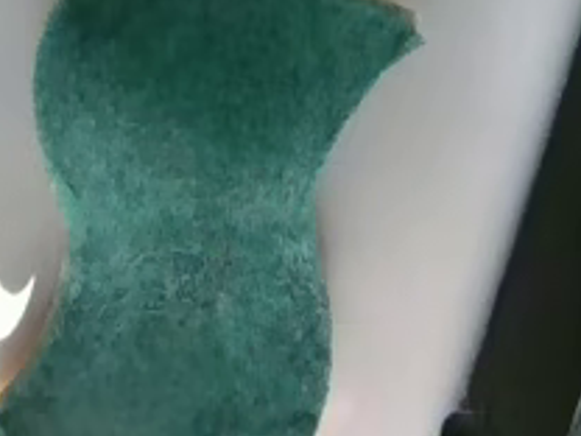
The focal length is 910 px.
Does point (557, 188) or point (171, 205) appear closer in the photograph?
point (171, 205)

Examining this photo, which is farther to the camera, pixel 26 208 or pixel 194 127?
pixel 26 208

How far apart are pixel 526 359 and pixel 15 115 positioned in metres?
0.128

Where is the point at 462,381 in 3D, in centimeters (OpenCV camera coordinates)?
(4.2, 4.0, 23.2)

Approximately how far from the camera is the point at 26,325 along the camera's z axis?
212 millimetres

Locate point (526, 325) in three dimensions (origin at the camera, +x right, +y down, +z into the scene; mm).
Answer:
(54, 24, 217)

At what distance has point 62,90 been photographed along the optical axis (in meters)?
0.173

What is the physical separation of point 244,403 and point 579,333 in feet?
0.235

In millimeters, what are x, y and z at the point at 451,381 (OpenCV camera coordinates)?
(39, 40, 232)

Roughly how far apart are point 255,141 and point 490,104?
0.210ft

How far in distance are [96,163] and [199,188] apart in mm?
21

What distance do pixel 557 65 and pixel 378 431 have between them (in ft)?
0.324

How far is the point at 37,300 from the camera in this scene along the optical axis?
0.211 meters

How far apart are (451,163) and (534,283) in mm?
33

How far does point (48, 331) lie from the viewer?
193 mm

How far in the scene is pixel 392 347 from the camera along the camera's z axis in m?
0.227

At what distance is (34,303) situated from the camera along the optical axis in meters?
0.211

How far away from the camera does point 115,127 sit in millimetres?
175

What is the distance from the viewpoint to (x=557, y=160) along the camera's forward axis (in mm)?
214

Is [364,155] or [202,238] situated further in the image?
[364,155]

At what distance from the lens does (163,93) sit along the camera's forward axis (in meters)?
0.172
